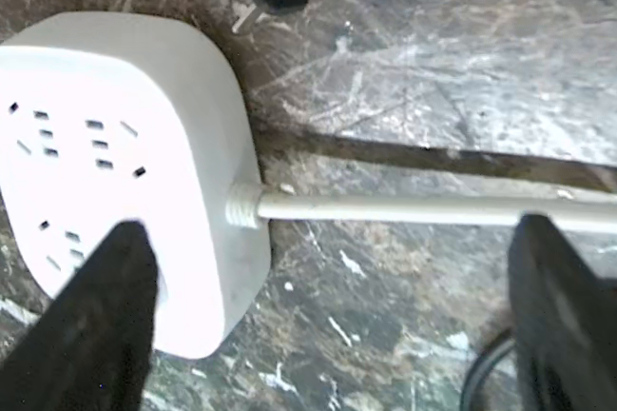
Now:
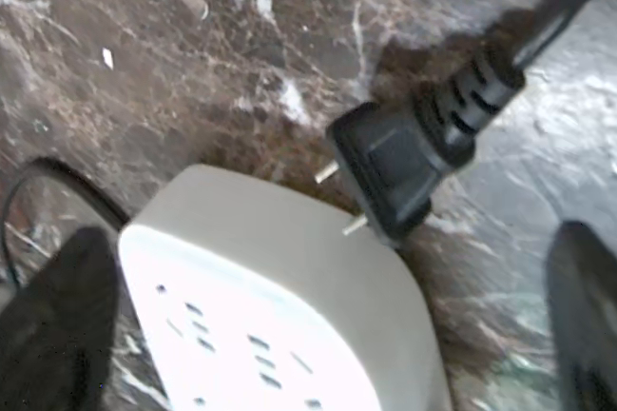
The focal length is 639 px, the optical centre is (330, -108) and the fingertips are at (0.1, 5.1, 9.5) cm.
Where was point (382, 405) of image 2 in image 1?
[194, 155]
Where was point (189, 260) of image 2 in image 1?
[41, 62]
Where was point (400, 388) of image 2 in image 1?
[212, 143]
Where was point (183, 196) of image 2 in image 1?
[41, 26]
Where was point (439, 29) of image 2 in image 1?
out of view
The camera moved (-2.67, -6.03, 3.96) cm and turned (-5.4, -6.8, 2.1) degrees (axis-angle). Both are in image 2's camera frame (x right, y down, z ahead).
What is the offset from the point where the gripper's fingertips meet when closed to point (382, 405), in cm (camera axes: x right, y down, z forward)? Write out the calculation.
Same point in image 1: (194, 155)
Lens distortion: small
With the camera's turn undone = (194, 155) rotated by (5.4, 6.8, -2.1) degrees = (283, 86)
Shift in y = 86 − 405 = -319 px
Pixels from centre = 86 − (-108) = 194 px
Depth = (focal length × move down − pixels from centre × move ahead) ÷ shift = (639 × (-6.03) − 194 × 3.96) ÷ (-319) = (-3853.17 − 768.24) ÷ (-319) = -4621.41 ÷ (-319) = 14.5 cm
Right of the camera ≈ 1.2 cm
Down from the camera ≈ 10.9 cm
Offset = (right, down, depth) − fingertips = (1.2, 10.9, 14.5) − (0.1, 5.1, 9.5) = (1.1, 5.8, 5.0) cm
Between the fingers? no
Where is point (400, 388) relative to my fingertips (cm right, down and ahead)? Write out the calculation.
Same point in image 1: (212, 143)
Lens distortion: small
With the camera's turn undone = (212, 143) rotated by (5.4, 6.8, -2.1) degrees = (299, 75)
Shift in y = 75 − 388 = -313 px
Pixels from centre = 75 − (-108) = 183 px
Depth = (focal length × move down − pixels from centre × move ahead) ÷ shift = (639 × (-6.03) − 183 × 3.96) ÷ (-313) = (-3853.17 − 724.68) ÷ (-313) = -4577.85 ÷ (-313) = 14.6 cm
Right of the camera ≈ 1.6 cm
Down from the camera ≈ 10.6 cm
Offset = (right, down, depth) − fingertips = (1.6, 10.6, 14.6) − (0.1, 5.1, 9.5) = (1.5, 5.5, 5.1) cm
Between the fingers? no
